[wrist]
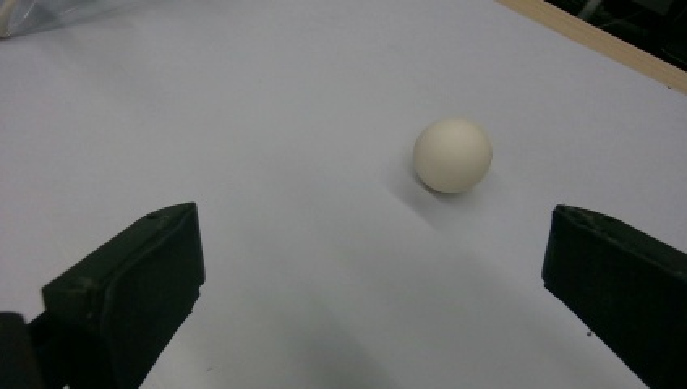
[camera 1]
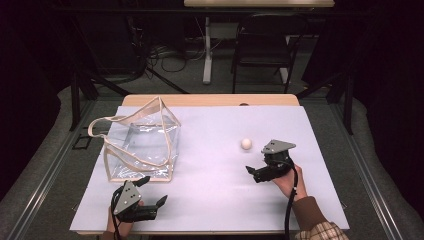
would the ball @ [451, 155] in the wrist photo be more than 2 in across No
